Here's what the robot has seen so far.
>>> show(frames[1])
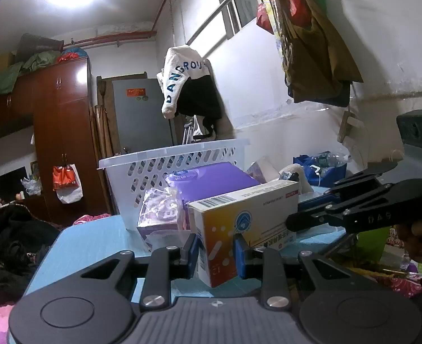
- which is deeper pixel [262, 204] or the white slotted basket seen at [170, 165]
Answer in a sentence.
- In this photo, of pixel [262, 204] and the white slotted basket seen at [170, 165], the more distant one is the white slotted basket seen at [170, 165].
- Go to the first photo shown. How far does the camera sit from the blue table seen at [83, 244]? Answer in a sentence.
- Seen from the camera, the blue table seen at [83, 244] lies at a depth of 29.9 cm.
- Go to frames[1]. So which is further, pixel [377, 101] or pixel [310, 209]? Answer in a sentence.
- Between pixel [310, 209] and pixel [377, 101], the one that lies farther from the camera is pixel [377, 101].
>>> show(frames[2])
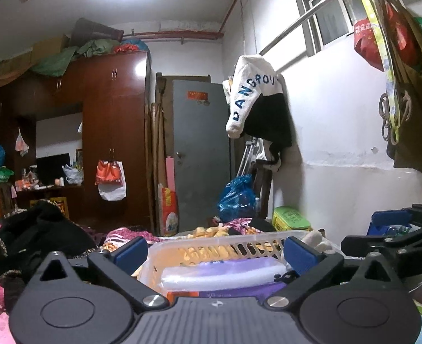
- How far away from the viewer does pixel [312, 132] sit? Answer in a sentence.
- Relative to the camera, pixel [312, 132] sits at a depth of 117.1 cm.
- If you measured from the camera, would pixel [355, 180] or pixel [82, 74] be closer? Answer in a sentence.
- In the comparison between pixel [355, 180] and pixel [82, 74], the closer to the camera is pixel [355, 180].
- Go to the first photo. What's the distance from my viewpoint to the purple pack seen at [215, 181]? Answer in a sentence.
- The camera is separated from the purple pack seen at [215, 181] by 28.7 cm.
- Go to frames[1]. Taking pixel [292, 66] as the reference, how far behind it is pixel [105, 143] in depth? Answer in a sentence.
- The depth gap between pixel [292, 66] and the farther pixel [105, 143] is 195.2 cm.
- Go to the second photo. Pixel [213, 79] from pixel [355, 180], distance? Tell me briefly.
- Pixel [213, 79] and pixel [355, 180] sit about 264.3 cm from each other.
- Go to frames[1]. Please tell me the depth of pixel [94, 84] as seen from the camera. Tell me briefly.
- The z-distance from the camera to pixel [94, 84] is 263.3 cm.
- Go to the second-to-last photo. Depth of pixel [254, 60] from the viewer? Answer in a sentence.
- The distance between the camera and pixel [254, 60] comes out to 117.7 cm.
